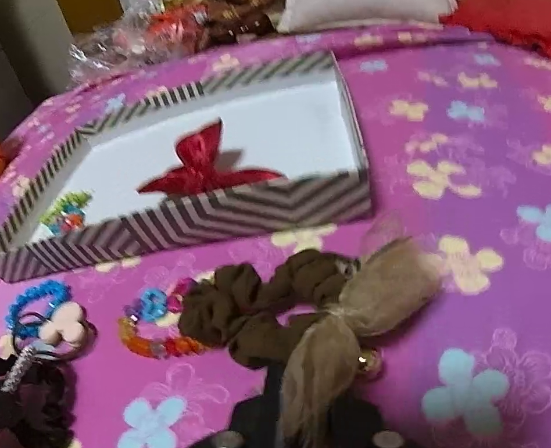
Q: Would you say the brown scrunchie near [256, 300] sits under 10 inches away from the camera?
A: Yes
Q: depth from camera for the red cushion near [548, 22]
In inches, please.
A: 14.5 inches
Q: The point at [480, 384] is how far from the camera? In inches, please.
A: 4.6 inches
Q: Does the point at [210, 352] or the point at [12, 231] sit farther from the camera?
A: The point at [12, 231]
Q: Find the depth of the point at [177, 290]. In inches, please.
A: 7.8 inches
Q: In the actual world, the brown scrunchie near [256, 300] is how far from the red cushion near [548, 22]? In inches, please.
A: 23.7 inches
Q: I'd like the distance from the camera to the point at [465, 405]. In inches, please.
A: 4.5 inches
